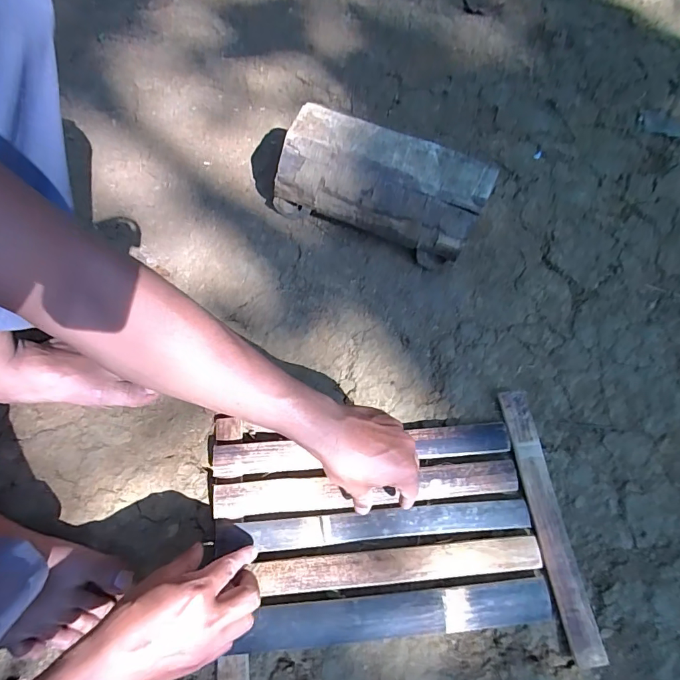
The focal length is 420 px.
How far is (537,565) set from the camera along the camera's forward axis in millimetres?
470

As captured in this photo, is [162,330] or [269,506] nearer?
[162,330]

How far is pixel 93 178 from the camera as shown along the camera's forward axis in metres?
0.674

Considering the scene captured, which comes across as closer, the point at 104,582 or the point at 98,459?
the point at 104,582

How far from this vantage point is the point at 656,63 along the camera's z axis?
0.880 metres

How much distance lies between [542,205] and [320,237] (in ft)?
1.198

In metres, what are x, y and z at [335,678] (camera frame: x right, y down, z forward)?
(-0.006, 0.347, 0.428)

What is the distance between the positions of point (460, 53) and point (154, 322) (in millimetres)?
862

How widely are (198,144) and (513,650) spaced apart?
0.840 m

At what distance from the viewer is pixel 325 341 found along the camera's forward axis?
57.8cm

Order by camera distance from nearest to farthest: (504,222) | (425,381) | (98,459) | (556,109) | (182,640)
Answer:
(182,640) < (98,459) < (425,381) < (504,222) < (556,109)

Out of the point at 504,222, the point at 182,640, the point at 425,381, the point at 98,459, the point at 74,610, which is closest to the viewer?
the point at 182,640

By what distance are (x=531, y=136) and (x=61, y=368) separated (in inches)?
32.15

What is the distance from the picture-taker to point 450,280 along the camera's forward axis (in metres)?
0.634

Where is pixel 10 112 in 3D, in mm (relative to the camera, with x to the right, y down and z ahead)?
(-226, -156, 277)

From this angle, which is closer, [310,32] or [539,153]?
[539,153]

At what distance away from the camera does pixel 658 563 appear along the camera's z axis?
497 mm

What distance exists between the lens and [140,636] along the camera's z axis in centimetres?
32.5

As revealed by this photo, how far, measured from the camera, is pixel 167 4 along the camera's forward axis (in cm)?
90.2

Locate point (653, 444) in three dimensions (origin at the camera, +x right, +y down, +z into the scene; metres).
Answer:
(0.400, 0.135, 0.564)

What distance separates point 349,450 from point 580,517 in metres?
0.328

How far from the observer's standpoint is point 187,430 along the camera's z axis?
0.517 metres

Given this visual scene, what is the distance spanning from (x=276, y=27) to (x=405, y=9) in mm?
274
